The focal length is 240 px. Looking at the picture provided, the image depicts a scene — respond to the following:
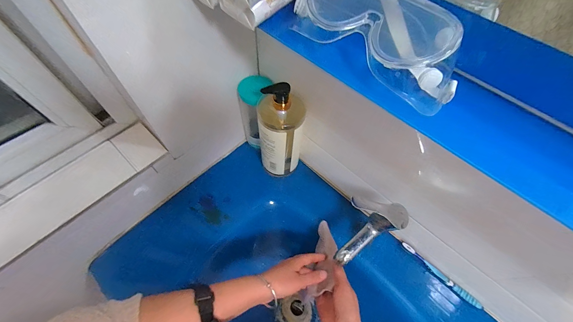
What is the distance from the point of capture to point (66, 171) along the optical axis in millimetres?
467

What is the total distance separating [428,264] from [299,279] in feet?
1.02

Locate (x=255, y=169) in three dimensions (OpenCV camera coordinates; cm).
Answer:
(-8.1, 2.3, 62.8)

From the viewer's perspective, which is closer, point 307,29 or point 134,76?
point 307,29

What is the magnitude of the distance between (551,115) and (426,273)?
40.4 cm

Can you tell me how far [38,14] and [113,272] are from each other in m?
0.49

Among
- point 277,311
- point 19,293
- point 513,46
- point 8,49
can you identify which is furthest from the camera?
point 277,311

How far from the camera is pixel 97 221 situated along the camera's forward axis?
1.544ft

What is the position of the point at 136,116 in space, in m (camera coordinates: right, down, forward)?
(-0.313, -0.092, 0.504)

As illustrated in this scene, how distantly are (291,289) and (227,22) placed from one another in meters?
0.46

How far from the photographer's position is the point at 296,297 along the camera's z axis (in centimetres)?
62.7

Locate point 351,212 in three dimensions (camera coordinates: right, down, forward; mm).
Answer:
(158, 127, 590)

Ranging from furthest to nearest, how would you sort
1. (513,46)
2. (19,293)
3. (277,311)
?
(277,311), (19,293), (513,46)

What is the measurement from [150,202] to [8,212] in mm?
219

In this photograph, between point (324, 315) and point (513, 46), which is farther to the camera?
point (324, 315)

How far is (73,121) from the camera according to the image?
443 millimetres

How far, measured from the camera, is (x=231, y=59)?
1.505 ft

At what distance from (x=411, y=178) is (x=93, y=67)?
1.954 feet

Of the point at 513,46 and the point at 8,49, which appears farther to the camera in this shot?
the point at 8,49

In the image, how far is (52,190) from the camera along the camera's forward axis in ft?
1.53

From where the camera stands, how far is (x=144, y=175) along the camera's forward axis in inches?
18.99

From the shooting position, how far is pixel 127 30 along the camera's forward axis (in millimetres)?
313

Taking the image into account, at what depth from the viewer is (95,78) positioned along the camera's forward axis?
41.2 cm
